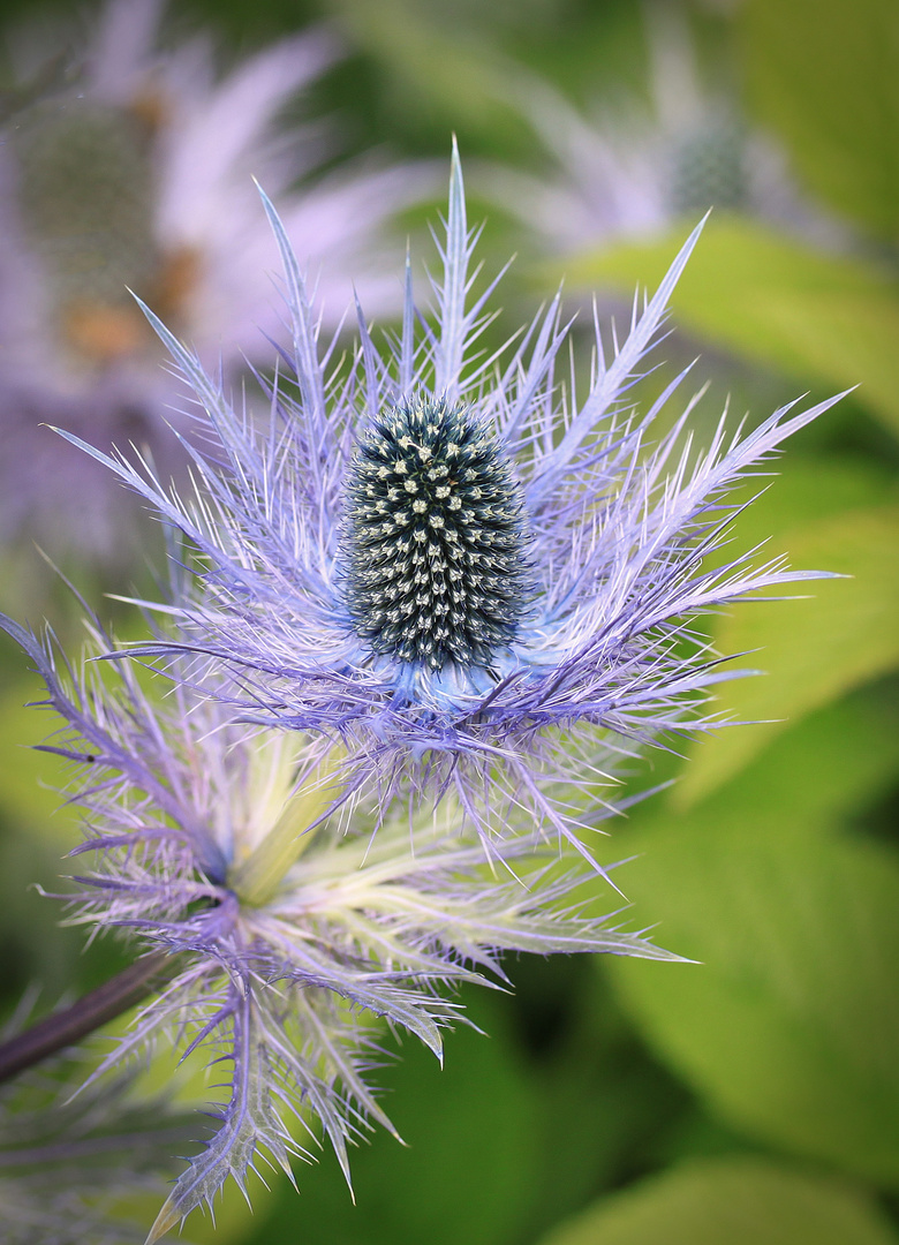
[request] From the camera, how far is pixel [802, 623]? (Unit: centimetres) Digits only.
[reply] 18.1
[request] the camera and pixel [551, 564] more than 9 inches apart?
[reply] no
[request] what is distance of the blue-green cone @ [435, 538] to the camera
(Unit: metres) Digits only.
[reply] 0.167
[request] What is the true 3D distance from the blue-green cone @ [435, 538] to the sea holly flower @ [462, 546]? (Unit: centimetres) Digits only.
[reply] 0.4
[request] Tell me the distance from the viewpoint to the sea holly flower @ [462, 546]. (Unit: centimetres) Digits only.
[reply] 16.5
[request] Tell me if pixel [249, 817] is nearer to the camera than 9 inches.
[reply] yes
